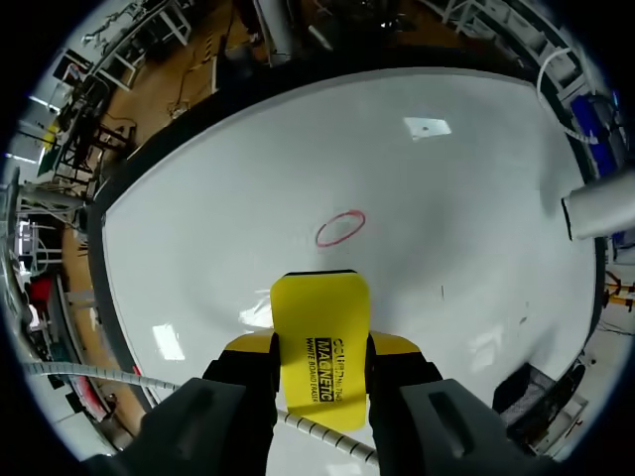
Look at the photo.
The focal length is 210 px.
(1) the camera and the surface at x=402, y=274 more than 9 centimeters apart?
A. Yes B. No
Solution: A.
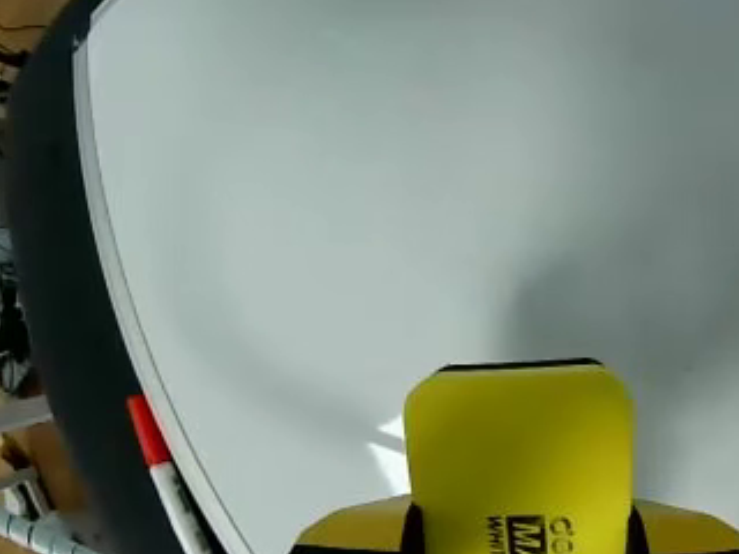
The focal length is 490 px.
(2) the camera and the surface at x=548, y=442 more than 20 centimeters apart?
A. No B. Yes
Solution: A.
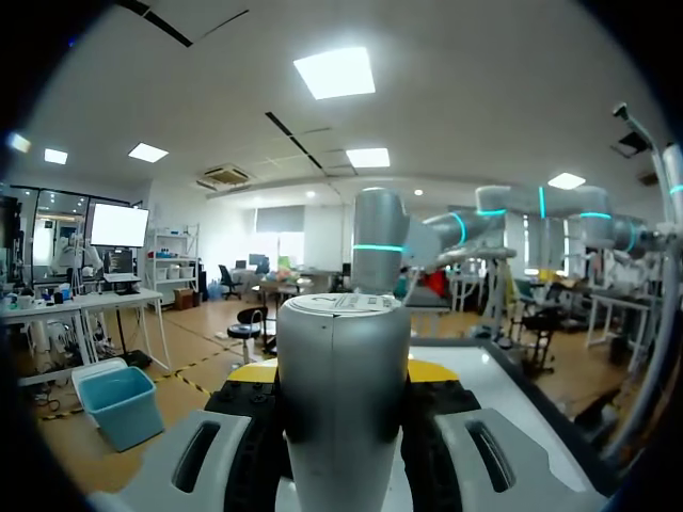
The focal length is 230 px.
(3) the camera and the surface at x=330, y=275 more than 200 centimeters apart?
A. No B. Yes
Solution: B.
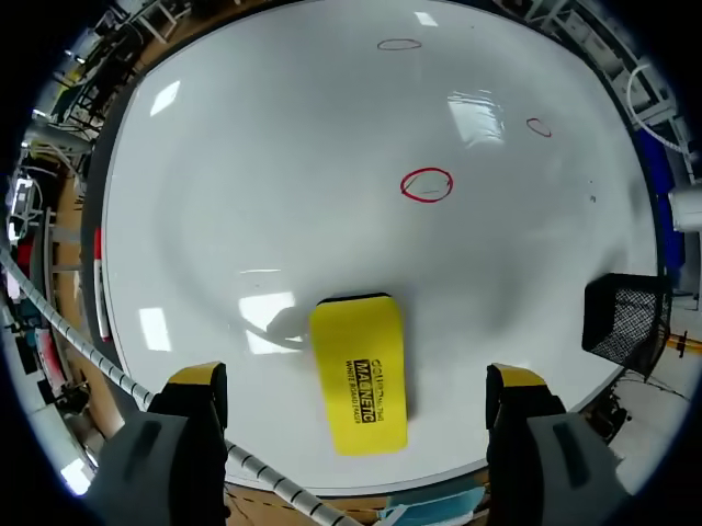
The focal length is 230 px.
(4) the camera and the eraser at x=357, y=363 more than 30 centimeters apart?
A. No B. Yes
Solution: A.
